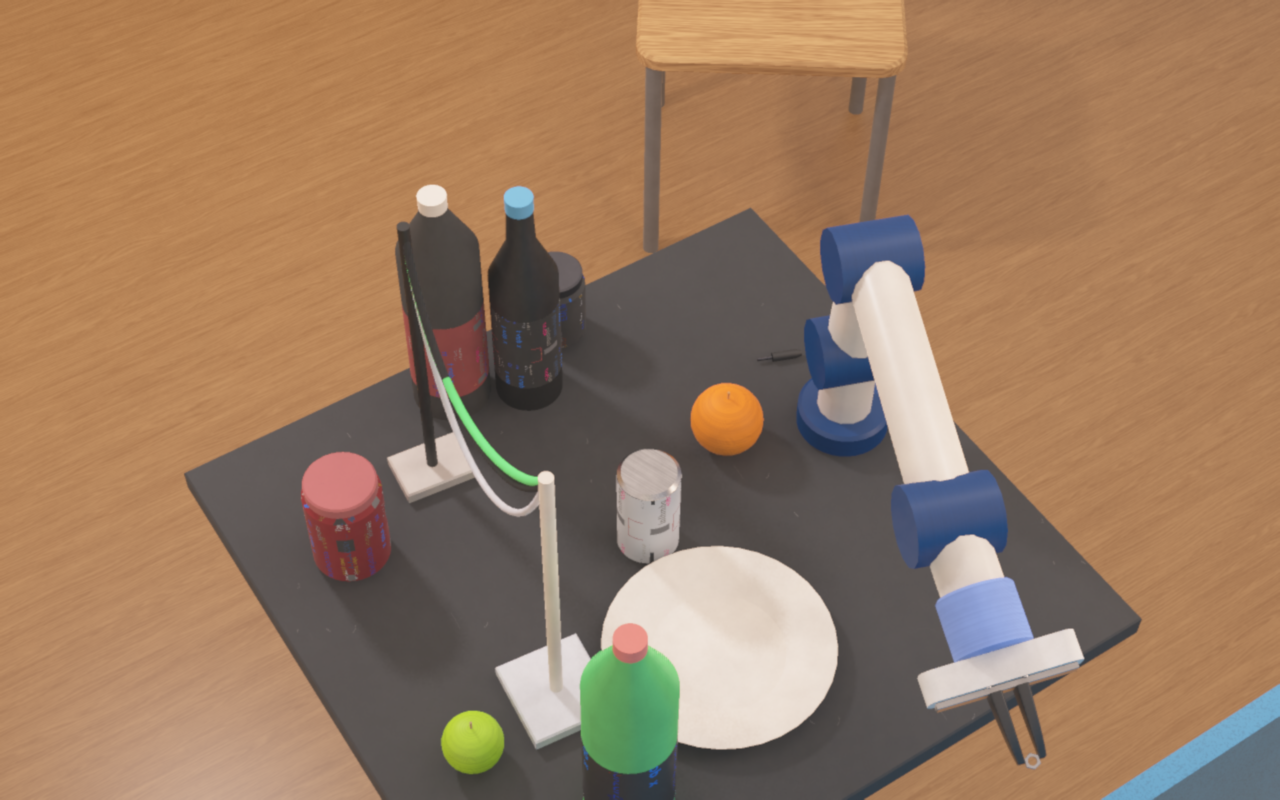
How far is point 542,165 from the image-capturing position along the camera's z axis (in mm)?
3623

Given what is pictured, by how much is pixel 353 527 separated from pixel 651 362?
17.35 inches

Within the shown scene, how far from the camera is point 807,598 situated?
2.013 meters

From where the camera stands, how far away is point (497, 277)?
2.044 meters

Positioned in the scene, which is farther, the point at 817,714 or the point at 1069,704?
the point at 1069,704

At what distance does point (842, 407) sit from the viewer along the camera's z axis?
6.935 ft

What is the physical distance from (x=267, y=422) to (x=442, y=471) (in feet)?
3.911

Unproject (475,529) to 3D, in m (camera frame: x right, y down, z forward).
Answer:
(-0.176, 0.139, 2.085)

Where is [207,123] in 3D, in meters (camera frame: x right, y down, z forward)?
(-0.820, -0.524, 3.687)

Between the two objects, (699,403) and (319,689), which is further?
(699,403)

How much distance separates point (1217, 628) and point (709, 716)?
1341 mm

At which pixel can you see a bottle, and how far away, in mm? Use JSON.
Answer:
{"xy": [449, 301], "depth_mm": 2026}

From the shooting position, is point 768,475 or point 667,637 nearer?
point 667,637

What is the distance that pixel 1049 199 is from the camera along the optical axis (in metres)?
3.578

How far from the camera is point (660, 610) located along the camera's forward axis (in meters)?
2.015

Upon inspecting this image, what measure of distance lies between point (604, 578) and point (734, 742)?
0.242 meters

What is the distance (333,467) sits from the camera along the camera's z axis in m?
1.977

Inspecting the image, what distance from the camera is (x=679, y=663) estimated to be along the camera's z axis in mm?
1978
